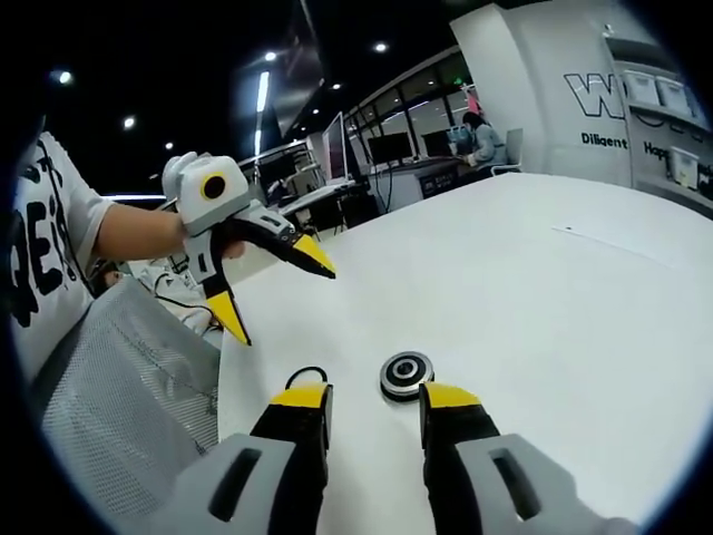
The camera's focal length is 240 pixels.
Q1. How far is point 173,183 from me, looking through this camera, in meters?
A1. 0.157

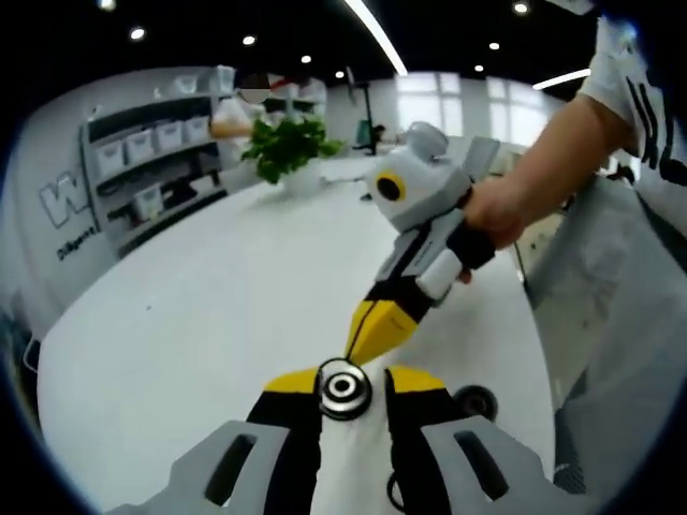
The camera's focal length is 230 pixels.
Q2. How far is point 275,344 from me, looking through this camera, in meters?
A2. 0.227

